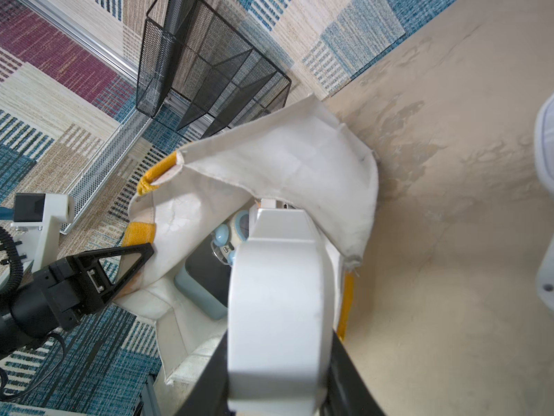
From where this photo was taken, how far away is point (484, 145), in centimeters? Reply in plain English. It's roughly 21.6 centimeters from the lens.
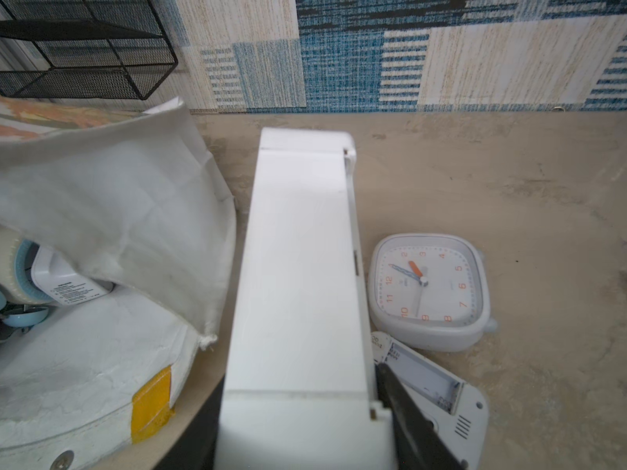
From where this photo was taken, how far away is point (247, 282), in centimeters? Reply in plain English. It's roughly 9.3 centimeters from the lens.
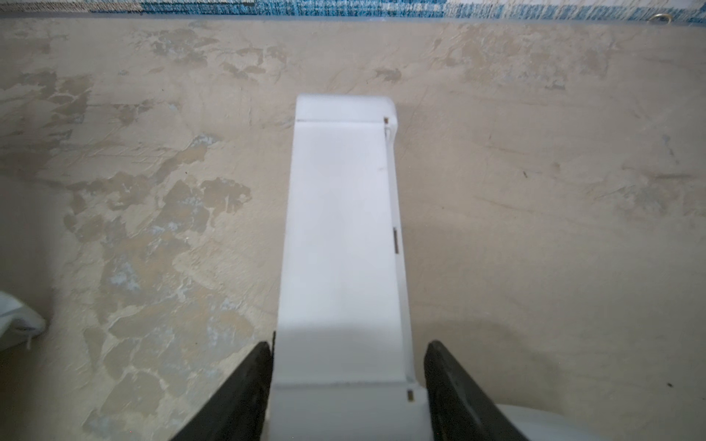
From where this photo was taken, how far away is point (77, 308), in centimeters? Reply in plain English. It's roughly 14.8 centimeters from the lens.
